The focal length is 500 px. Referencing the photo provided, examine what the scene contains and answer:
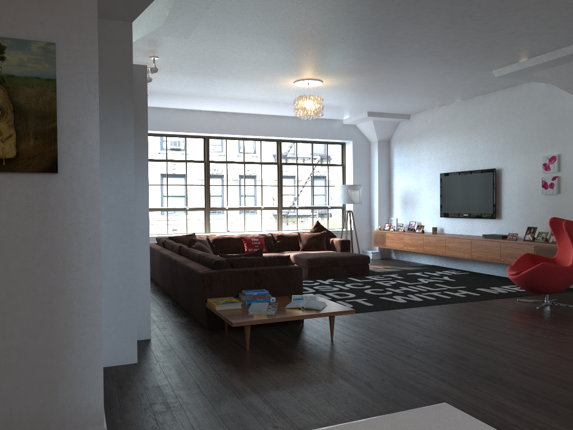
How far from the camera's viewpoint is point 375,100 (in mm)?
8677

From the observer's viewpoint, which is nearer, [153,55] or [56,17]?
[56,17]

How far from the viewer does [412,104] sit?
910 centimetres

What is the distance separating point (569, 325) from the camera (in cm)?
478

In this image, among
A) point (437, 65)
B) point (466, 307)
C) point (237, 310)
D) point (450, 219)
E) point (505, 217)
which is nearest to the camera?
point (237, 310)

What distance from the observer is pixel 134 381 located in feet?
11.0

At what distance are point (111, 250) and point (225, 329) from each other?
1.42m

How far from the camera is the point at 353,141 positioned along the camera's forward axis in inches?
424

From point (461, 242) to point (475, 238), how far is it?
31 centimetres

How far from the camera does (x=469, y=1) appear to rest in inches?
176

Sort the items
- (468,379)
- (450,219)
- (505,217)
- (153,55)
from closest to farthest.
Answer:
(468,379) < (153,55) < (505,217) < (450,219)

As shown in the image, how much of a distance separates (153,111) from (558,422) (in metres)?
8.11

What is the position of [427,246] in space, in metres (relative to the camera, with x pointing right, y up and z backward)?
(2.55, -0.56, -8.98)

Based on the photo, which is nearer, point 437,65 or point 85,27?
point 85,27

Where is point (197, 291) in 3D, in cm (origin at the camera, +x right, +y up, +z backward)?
(-86, -74, -479)

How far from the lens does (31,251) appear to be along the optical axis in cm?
230

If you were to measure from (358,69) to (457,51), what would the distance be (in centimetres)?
130

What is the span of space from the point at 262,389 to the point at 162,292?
3915mm

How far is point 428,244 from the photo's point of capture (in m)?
8.94

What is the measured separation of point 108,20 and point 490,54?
4517mm

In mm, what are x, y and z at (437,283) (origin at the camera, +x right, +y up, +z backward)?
(2213, -1006, -7281)

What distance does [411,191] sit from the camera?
10.1 meters

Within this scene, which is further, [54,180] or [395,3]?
[395,3]
